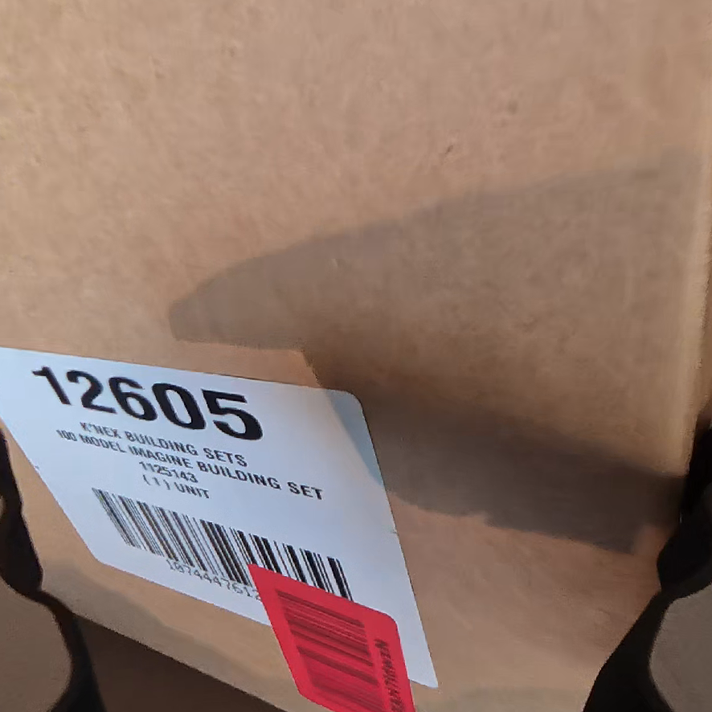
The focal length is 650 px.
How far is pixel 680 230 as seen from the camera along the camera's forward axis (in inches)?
3.59

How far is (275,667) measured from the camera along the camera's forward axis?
0.24m

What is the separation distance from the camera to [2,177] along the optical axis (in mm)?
150

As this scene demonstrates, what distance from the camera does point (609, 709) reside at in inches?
2.68

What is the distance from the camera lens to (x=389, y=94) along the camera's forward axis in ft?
0.33

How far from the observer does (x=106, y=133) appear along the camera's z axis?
0.13 metres

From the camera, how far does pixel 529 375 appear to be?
4.45 inches

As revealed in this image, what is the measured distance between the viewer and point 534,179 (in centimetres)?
9.6
